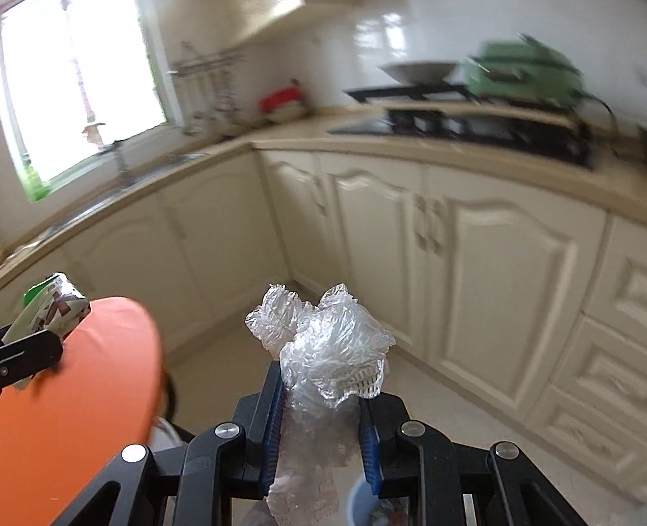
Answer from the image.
pixel (291, 269) depth estimate	1.54 m
real distance pixel (230, 107) to pixel (273, 431)	1.88 m
distance camera to pixel (360, 107)	1.41 m
range to pixel (230, 107)	1.61 m
